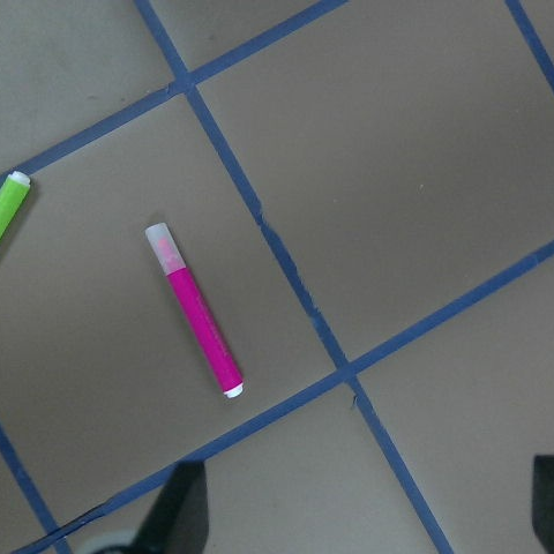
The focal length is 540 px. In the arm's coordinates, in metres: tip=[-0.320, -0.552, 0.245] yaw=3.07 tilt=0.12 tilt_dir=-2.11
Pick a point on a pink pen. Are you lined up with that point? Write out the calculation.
Pink pen: at (197, 312)
Where the gripper would land: (327, 356)
Gap right in the picture: about -0.091 m
Gap up in the picture: about 0.035 m
Picture right, in the arm's axes = (cos(yaw), sin(yaw)) = (cos(3.07), sin(3.07)) = (-0.997, 0.072)
Picture up, in the arm's axes = (-sin(yaw), cos(yaw)) = (-0.072, -0.997)
Move = gap right * picture right + gap up * picture up = -0.091 * (-0.997, 0.072) + 0.035 * (-0.072, -0.997) = (0.088, -0.041) m
New position = tip + move = (-0.320, -0.552) + (0.088, -0.041) = (-0.232, -0.593) m
Distance to move = sqrt(0.088^2 + (-0.041)^2) = 0.097 m
Lined up (within 0.02 m)? 0.097 >= 0.02, so no
